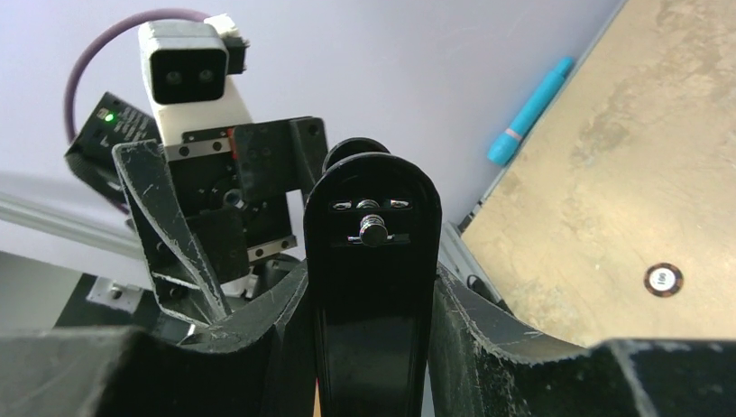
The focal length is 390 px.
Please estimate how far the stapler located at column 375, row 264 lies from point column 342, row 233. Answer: 0.013m
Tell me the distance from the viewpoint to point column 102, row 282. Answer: 1.073m
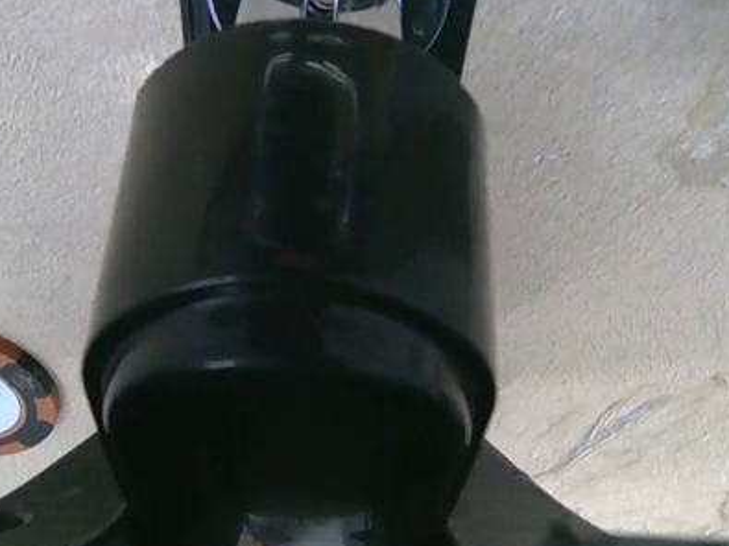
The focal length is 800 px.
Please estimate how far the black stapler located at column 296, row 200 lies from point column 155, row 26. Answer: 0.057m
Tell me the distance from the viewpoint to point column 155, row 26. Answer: 0.103m
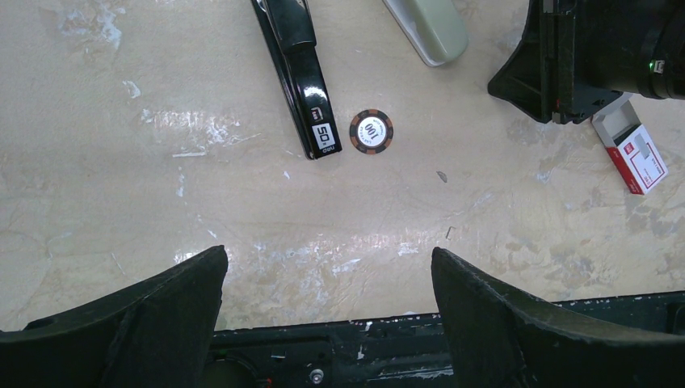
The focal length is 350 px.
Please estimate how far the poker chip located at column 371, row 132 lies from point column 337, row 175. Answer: 0.049m
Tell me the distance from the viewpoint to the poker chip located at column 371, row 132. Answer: 0.311m
